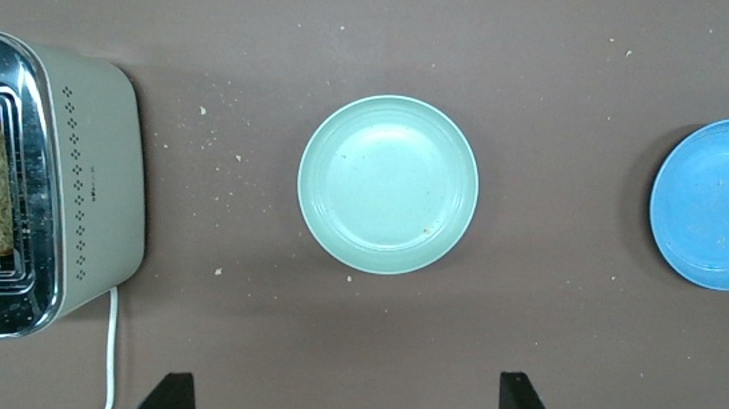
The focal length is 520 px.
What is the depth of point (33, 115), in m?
0.40
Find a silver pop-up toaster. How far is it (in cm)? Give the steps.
Position in the image: (64, 108)
Edges: (47, 47), (47, 324)
Size in the image = 324 − 47 = 277 px
Physical size ≈ 22.9 cm
Depth = focal length × physical size / size in the image = 520 × 22.9 / 277 = 43.0 cm
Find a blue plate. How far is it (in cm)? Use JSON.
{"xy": [728, 189], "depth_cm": 58.9}
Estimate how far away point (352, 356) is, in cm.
60.9
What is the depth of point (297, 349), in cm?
60.7
